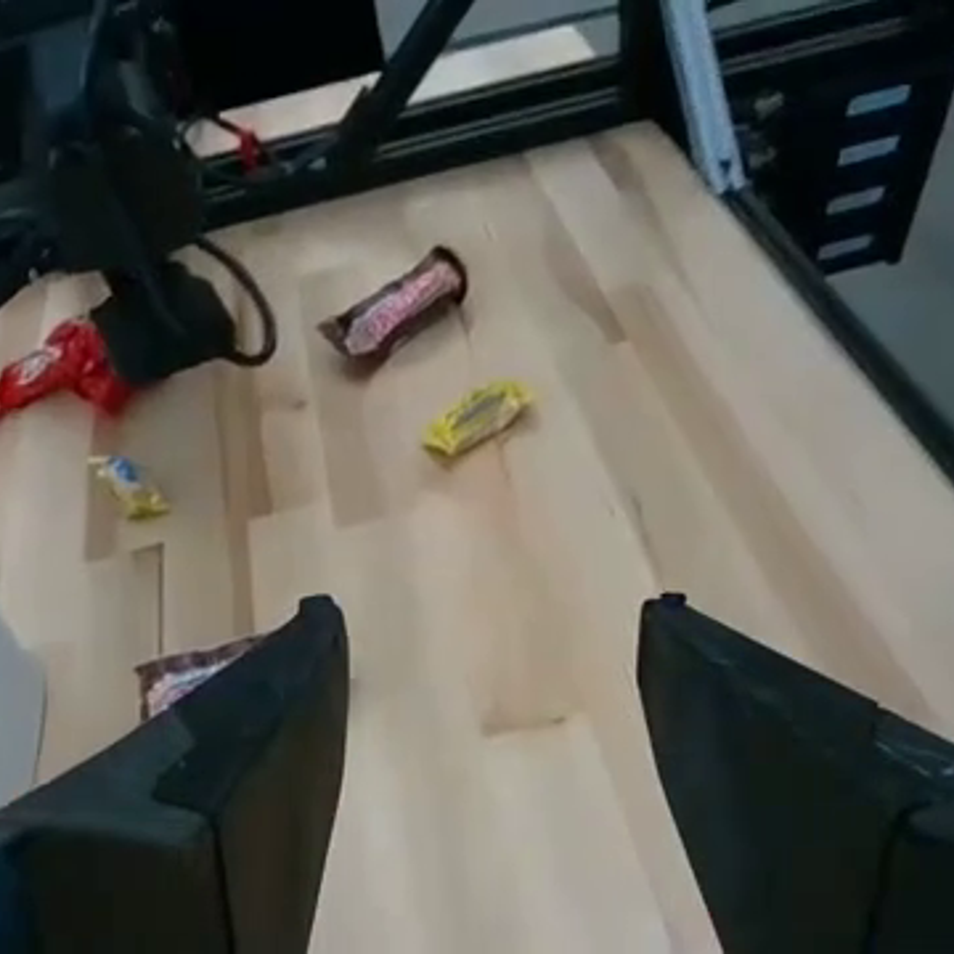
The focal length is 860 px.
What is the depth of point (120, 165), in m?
0.330
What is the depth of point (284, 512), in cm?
43.3
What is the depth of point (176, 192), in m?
0.346
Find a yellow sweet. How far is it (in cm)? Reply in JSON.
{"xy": [475, 420], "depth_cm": 43.8}
